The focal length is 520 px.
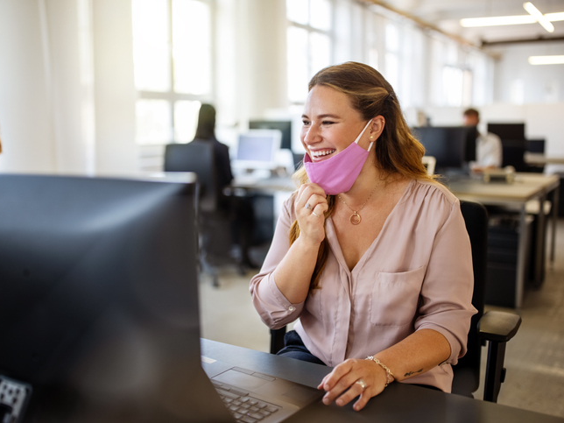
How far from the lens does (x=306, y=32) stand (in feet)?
26.2

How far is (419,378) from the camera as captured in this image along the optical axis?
117 centimetres

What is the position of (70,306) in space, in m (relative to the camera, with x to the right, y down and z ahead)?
(-0.24, 0.11, 0.60)

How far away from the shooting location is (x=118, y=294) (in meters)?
0.57

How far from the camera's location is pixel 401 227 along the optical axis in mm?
1252

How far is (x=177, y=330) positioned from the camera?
58cm

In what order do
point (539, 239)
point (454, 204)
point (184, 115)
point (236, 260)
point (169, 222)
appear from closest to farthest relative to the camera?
1. point (169, 222)
2. point (454, 204)
3. point (539, 239)
4. point (236, 260)
5. point (184, 115)

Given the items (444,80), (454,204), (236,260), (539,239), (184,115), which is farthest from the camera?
(444,80)

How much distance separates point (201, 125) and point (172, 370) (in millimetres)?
3552

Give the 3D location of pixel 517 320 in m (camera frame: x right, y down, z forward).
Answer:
(0.59, 0.27, 1.31)

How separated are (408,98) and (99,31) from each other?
7.52m

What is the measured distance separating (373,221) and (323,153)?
8.5 inches

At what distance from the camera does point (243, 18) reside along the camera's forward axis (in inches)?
251

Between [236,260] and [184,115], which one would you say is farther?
[184,115]

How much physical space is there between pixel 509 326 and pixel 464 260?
23 centimetres

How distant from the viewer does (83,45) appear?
4.44 m

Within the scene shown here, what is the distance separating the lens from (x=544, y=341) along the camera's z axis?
291cm

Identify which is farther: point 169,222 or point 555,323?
point 555,323

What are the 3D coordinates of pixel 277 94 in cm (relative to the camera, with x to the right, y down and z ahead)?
(-6, -156, 692)

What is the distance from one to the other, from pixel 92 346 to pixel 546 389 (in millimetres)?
2364

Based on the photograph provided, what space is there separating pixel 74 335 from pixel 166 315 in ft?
0.40

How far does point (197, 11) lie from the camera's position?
245 inches
